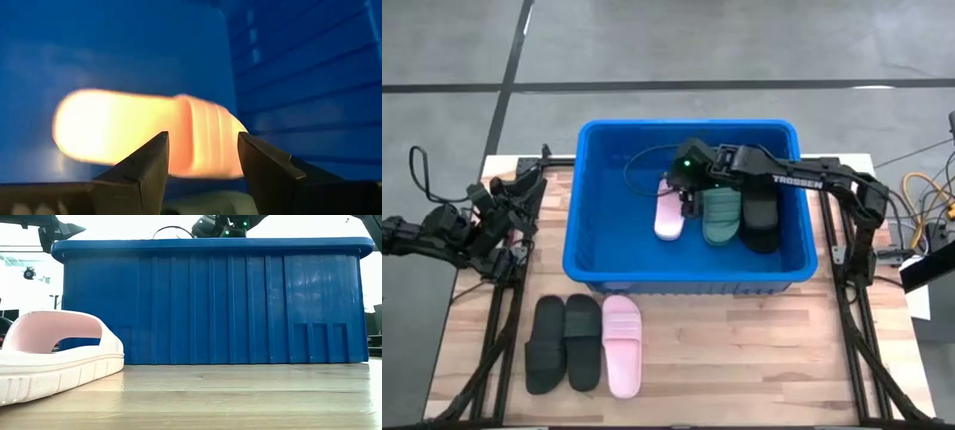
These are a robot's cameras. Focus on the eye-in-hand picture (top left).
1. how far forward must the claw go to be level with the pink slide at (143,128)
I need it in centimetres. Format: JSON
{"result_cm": 10.6}
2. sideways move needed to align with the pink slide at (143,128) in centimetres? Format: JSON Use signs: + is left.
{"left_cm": 6.4}
